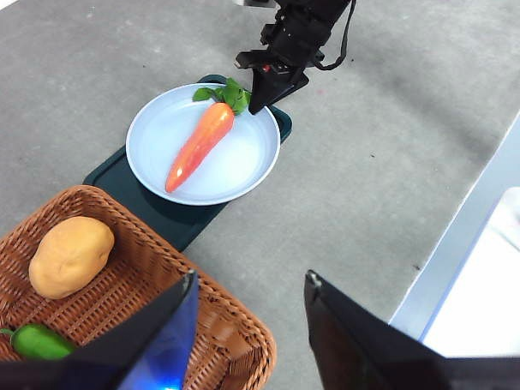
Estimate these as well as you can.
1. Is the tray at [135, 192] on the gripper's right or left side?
Left.
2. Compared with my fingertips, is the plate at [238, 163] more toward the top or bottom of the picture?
Top.
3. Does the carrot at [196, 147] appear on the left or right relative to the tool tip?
Left.
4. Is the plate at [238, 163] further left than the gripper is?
Yes.
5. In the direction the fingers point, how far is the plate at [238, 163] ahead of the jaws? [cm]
39.5 cm.
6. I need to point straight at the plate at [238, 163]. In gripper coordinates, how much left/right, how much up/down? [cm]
Left: 1.9 cm, down: 5.8 cm.
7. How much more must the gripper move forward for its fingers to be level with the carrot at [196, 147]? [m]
0.380 m.
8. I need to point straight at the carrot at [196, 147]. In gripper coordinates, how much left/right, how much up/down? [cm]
Left: 7.2 cm, down: 3.4 cm.
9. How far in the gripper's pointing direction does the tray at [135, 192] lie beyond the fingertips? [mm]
362 mm.
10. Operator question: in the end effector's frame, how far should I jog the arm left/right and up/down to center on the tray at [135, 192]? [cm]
Left: 15.1 cm, down: 8.9 cm.
